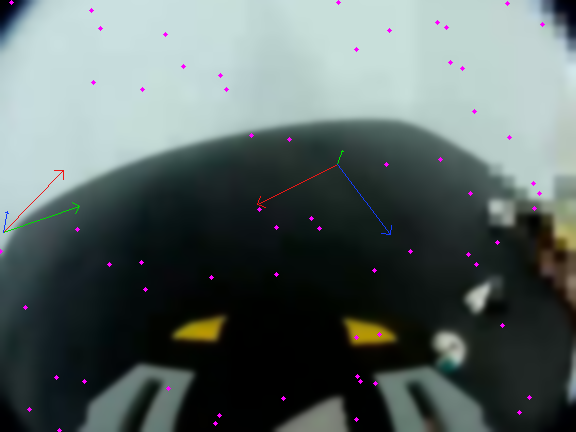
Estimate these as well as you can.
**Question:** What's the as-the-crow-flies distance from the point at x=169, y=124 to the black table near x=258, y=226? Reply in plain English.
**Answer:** ~11.6 inches

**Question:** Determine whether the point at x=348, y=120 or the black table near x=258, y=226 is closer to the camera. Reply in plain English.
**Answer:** The black table near x=258, y=226 is closer to the camera.

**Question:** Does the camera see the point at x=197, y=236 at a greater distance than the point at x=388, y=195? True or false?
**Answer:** false

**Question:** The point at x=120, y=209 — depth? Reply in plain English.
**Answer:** Maybe 7.9 inches.

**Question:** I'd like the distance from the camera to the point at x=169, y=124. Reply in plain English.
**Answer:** About 12.9 inches.

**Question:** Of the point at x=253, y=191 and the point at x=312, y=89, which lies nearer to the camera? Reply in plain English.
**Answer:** The point at x=253, y=191.

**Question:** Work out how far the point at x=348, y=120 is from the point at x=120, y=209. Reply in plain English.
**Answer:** Close to 21.5 inches.

